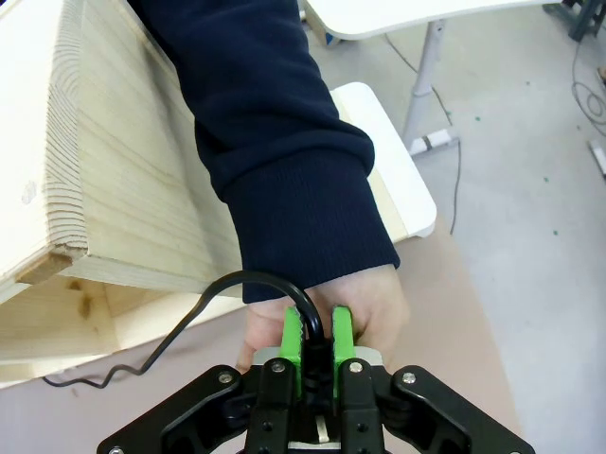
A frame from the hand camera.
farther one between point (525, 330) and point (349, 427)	point (525, 330)
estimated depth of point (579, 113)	1321 millimeters
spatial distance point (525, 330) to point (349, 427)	1453 millimeters
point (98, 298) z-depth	345 millimeters
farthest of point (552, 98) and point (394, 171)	point (552, 98)
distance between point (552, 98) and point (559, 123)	152 millimeters
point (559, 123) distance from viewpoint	1326 millimeters
